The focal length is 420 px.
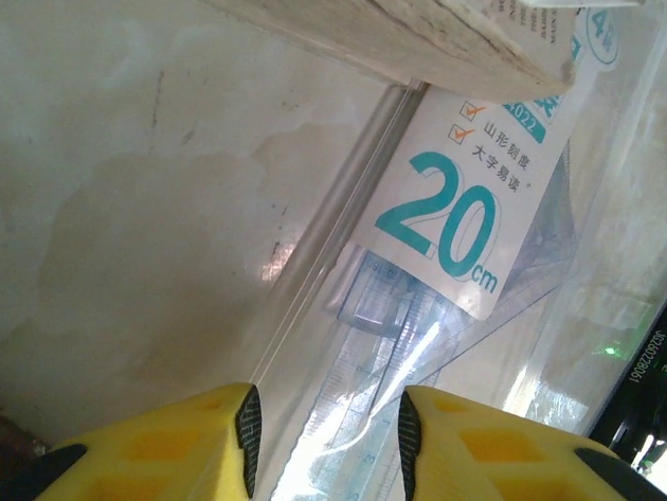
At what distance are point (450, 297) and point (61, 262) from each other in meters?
0.087

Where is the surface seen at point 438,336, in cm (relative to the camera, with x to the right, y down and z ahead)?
(3.5, 2.9, 13.9)

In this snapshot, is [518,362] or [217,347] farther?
[518,362]

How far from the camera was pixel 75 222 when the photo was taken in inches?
2.80

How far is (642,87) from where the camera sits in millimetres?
194

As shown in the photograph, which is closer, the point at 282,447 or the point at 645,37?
the point at 282,447

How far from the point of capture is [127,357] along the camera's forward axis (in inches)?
3.17

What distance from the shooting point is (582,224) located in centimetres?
18.7

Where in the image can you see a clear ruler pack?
[460, 207]

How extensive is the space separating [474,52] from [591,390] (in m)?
0.223

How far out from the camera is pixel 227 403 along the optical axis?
0.079 metres

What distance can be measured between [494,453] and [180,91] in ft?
0.284

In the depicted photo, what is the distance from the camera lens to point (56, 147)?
0.067 metres

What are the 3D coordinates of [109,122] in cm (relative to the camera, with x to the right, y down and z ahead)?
(-3.9, -2.2, 7.1)

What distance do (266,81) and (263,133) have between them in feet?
0.035

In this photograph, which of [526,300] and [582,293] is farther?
[582,293]

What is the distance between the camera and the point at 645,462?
0.302m

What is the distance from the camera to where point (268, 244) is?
9.5 centimetres
